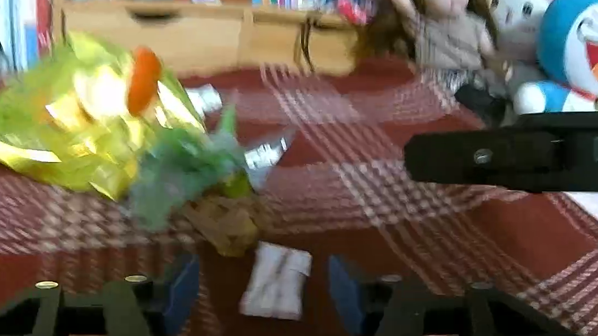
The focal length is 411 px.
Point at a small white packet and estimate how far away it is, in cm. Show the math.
Pixel: (276, 286)
Edges: (249, 278), (303, 288)
Size in pixels = √((303 - 249)² + (288 - 278)²) = 55 px
Actual size ≈ 2.6 cm
Distance = focal length × actual size / size in pixels = 411 × 2.6 / 55 = 19.4 cm
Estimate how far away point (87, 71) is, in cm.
24.9
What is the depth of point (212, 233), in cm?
21.2
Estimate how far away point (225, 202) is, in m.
0.231
